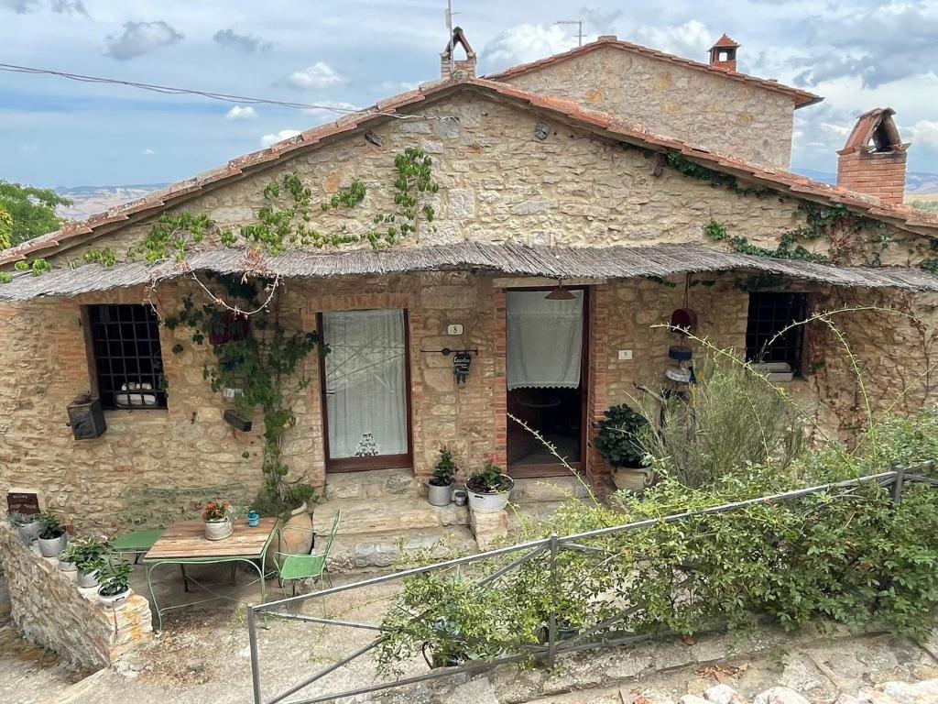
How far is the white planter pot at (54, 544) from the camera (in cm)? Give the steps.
Edge pixels: (37, 543), (67, 543)
Actual size: about 34.0 cm
Apparent size = 67 - 37 = 30 px
Focal length: about 630 px
Depth = focal length * actual size / apparent size = 630 * 34.0 / 30 = 714.0 cm
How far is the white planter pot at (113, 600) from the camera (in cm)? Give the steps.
Edge pixels: (98, 595), (132, 592)
Actual size: about 33.1 cm
Apparent size = sqrt((132 - 98)^2 + (595 - 592)^2) = 34 px
Depth = focal length * actual size / apparent size = 630 * 33.1 / 34 = 613.3 cm
